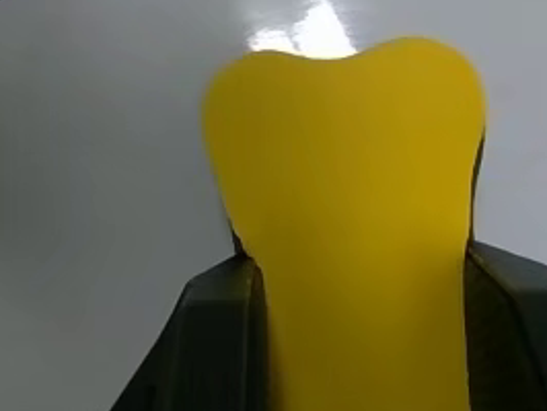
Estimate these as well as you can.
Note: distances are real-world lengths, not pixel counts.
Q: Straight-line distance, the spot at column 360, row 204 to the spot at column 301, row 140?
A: 11 millimetres
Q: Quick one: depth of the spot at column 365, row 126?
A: 101 millimetres
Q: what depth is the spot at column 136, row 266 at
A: 116 millimetres
